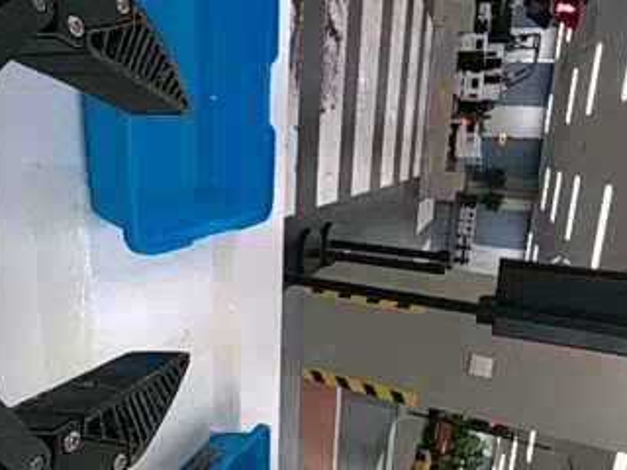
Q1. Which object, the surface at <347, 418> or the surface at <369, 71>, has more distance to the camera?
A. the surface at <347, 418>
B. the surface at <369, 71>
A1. A

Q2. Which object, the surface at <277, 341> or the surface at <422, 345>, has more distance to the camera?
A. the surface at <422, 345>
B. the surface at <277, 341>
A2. A

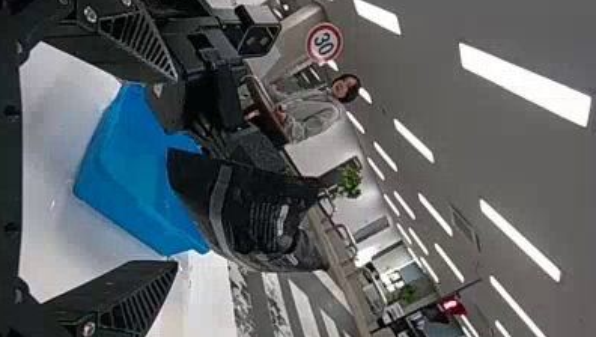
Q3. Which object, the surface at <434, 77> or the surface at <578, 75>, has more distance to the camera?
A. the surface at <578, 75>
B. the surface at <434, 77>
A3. B

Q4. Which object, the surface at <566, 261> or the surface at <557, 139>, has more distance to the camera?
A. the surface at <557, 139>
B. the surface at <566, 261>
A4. B

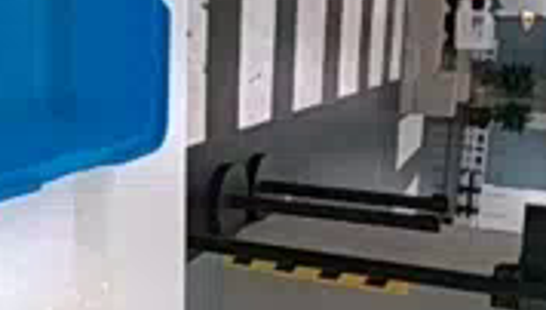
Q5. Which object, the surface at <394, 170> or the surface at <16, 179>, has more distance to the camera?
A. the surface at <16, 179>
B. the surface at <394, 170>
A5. B

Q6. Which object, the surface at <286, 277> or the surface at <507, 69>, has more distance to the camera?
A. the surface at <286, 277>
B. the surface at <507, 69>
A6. B

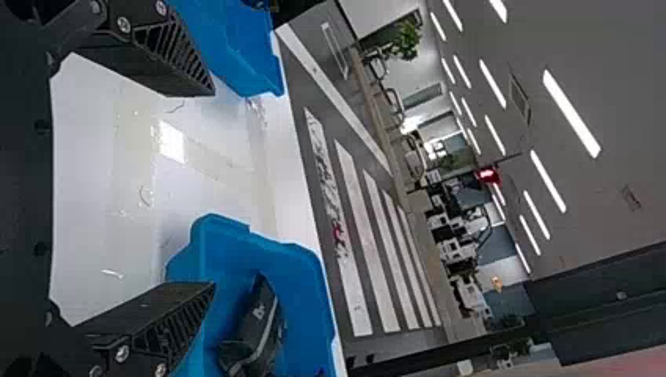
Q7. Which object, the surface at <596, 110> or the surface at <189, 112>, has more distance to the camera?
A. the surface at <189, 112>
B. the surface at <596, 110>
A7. B

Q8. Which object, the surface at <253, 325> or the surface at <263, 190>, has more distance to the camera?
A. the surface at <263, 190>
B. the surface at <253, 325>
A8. A

